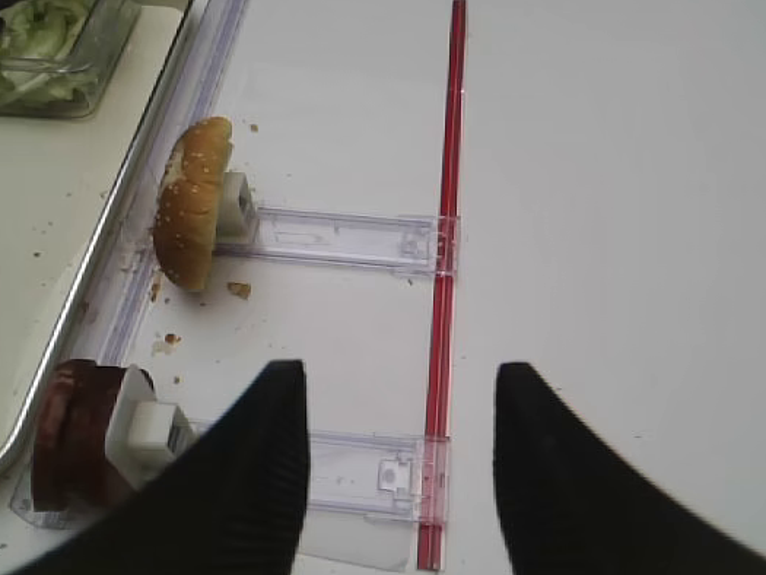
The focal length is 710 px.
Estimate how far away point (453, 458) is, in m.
0.337
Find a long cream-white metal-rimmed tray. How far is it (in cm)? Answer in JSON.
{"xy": [40, 184], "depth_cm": 42.2}
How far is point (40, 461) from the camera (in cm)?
28.1
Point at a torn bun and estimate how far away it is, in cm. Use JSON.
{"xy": [191, 183], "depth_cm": 33.4}
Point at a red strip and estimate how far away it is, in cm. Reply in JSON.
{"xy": [438, 374], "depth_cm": 36.2}
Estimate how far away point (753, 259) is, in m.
0.411
